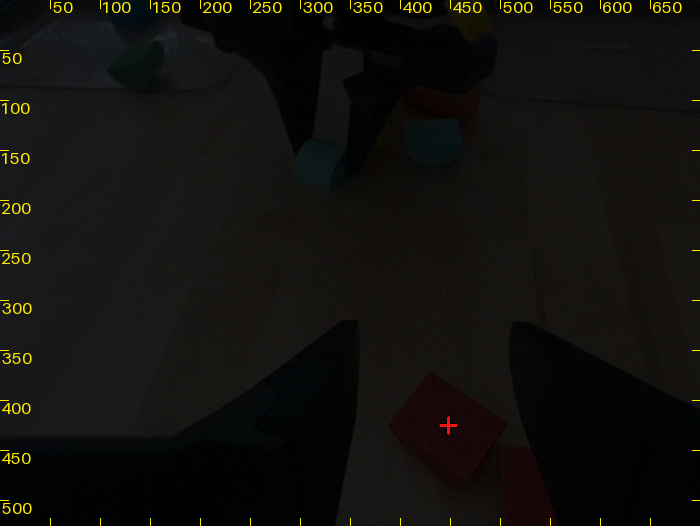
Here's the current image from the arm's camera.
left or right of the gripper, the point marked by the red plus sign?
Going by the photo, right.

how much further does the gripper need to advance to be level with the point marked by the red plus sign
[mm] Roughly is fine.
59mm or so.

